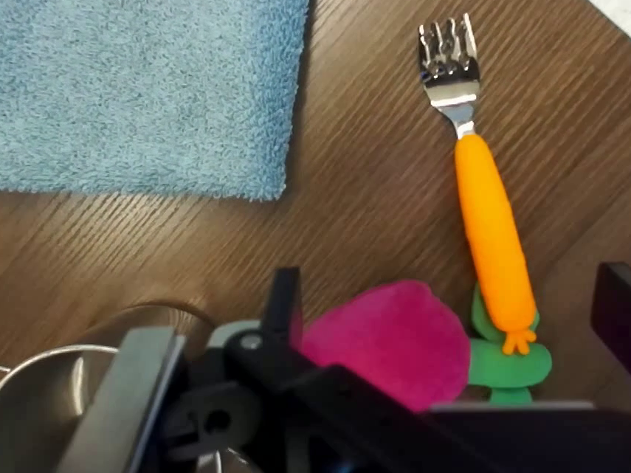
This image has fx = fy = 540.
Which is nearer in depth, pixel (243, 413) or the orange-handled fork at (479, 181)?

pixel (243, 413)

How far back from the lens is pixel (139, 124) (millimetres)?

around 237 millimetres

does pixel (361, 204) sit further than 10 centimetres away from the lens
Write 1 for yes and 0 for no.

1

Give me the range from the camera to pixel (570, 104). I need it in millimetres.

around 232 millimetres

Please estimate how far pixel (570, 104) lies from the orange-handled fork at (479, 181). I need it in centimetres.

around 5.6 centimetres

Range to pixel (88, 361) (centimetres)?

around 27.6 centimetres

